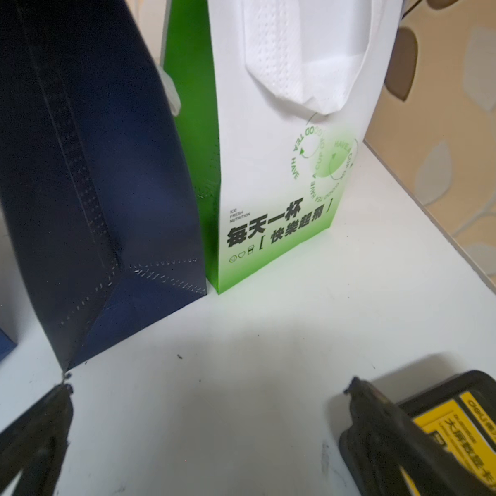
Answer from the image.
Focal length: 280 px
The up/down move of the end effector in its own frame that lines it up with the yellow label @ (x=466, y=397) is 45 millimetres down.
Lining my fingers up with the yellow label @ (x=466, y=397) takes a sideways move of 135 millimetres right.
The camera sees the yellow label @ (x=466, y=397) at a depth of 146 millimetres.
